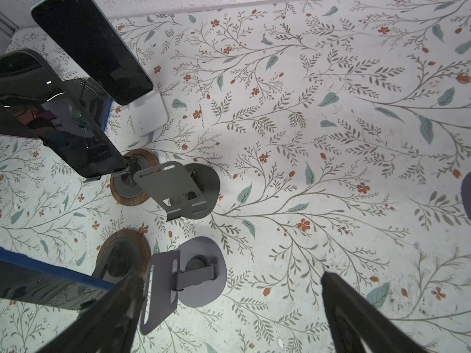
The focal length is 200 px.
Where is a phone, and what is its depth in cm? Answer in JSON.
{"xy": [73, 21], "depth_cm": 24.4}
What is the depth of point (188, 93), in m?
0.368
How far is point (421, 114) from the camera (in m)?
0.272
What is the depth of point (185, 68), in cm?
38.6
